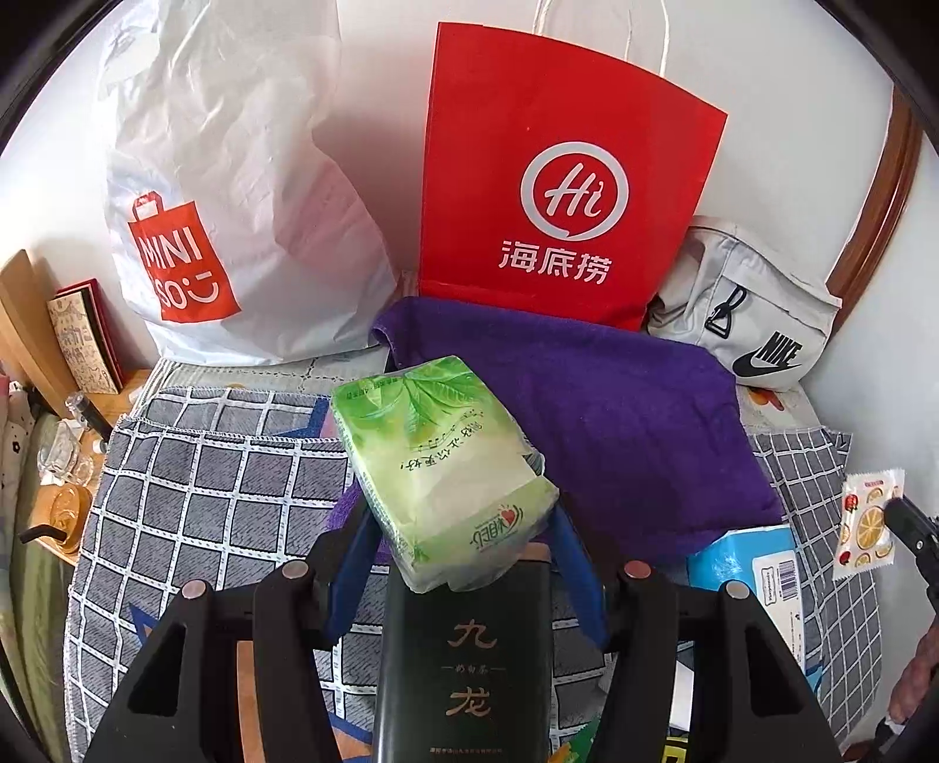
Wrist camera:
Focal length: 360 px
Query: the depth at the green plastic packet at column 458, row 491 (inches)?
Result: 4.0 inches
Query: What size is the green plastic packet at column 458, row 491 along its longest edge (inches)?
Result: 3.2 inches
Query: For the log: distance between the green plastic packet at column 458, row 491 and the grey Nike pouch at column 732, row 297 (inches)?
Result: 14.7 inches
Query: Given the grey Nike pouch and the white plastic shopping bag at column 249, row 253, return the one closer to the camera.
Result: The white plastic shopping bag
